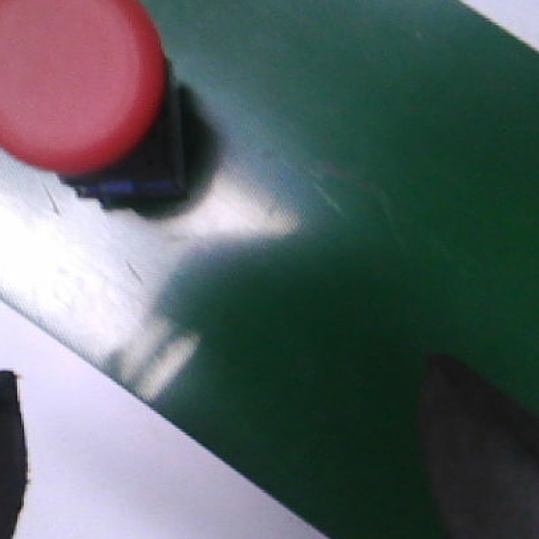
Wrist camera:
Sideways and up-down adjustment to point the claw at the red button (cm)? Answer in a sentence.
=> To line the gripper up with the red button, it should move 2.8 cm left and 6.1 cm up.
how far till the fingertips are even with the red button
Measure in cm. Answer in a sentence.
=> The gripper's remaining advance to be level with the red button is 1.3 cm.
